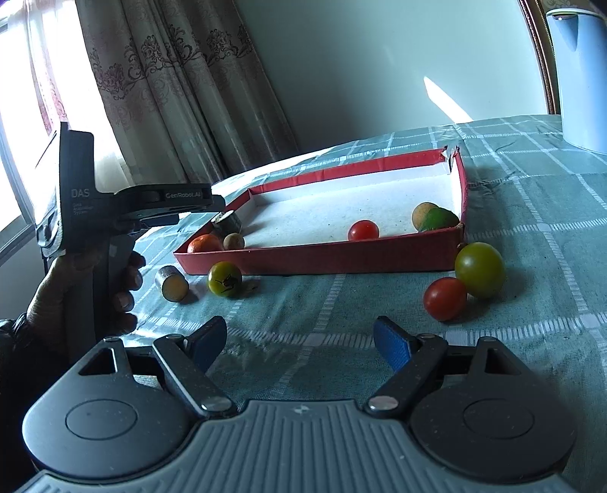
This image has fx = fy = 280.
- Distance between the yellow-green tomato near (224, 279) and the green fruit near (440, 219) please
Round it.
- 0.19 meters
- How wide does the yellow-green tomato near (224, 279) measure? Round it.
- 0.03 meters
- please estimate depth for the red cherry tomato near (363, 230)
Round it.
- 0.24 meters
- which is nearer, the yellow-green tomato near (224, 279) or the green fruit
- the green fruit
- From where this photo was taken, how far away is the green tomato near (480, 269)? Round it.
- 0.14 meters
